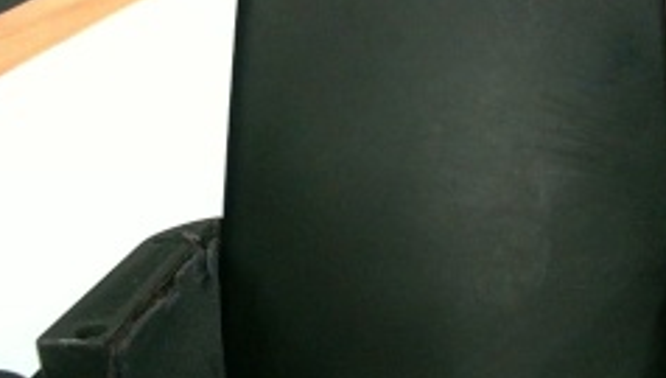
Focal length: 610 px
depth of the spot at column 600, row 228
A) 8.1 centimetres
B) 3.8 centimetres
A

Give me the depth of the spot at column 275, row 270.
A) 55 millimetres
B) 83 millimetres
B

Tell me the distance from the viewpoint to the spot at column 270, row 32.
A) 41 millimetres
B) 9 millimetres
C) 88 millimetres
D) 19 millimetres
C

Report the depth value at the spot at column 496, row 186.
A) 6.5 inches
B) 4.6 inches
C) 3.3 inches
C

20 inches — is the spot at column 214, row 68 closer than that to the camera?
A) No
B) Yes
B

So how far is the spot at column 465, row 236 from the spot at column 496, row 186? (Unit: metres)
0.008 metres

